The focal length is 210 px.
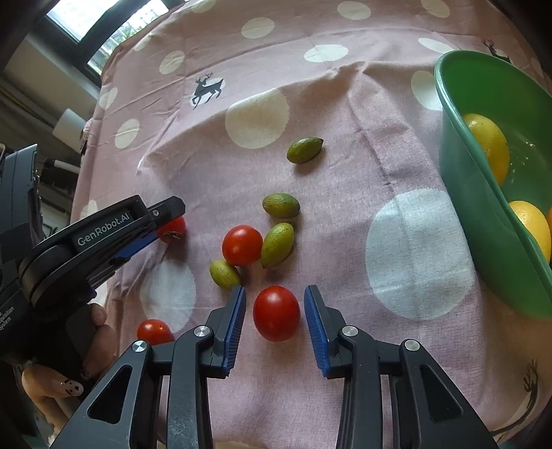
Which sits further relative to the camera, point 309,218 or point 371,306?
point 309,218

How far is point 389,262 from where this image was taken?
0.10m

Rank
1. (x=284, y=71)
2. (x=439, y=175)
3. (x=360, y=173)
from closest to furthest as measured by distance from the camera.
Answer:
(x=439, y=175), (x=360, y=173), (x=284, y=71)

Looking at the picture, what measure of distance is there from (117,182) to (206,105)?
0.21m

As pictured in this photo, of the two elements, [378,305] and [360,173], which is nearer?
[378,305]

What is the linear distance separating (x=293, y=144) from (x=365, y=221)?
3.39 inches

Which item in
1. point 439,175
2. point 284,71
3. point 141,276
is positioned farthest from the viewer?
point 284,71

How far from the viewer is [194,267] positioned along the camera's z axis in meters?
0.17

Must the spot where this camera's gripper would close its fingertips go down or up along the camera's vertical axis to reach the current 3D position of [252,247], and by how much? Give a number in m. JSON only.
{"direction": "up", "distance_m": 0.029}

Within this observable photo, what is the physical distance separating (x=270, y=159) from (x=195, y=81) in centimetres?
28.8

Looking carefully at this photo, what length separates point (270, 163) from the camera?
7.04 inches

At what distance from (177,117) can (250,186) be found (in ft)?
0.77

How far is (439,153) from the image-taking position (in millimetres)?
109

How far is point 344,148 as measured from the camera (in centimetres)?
14.5

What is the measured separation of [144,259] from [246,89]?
25.1cm

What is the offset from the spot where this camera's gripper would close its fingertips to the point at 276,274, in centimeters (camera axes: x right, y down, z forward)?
(0.1, -1.1, 1.4)

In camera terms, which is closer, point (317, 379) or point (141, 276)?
point (317, 379)

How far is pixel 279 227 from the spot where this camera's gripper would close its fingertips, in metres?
0.04

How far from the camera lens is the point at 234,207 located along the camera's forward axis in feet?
0.59

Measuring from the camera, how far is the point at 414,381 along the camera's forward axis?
0.04 meters

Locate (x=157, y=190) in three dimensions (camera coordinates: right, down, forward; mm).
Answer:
(-135, -53, 215)

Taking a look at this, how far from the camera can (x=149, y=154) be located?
227 millimetres

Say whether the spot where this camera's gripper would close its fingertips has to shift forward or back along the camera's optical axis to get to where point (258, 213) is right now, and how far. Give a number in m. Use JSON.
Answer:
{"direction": "forward", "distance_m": 0.038}

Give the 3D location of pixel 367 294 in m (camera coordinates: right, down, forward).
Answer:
(0.052, 0.033, 0.109)

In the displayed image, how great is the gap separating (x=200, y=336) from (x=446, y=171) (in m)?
0.15

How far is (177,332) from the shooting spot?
0.16 meters

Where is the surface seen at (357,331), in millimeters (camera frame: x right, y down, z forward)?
(33, 38, 74)
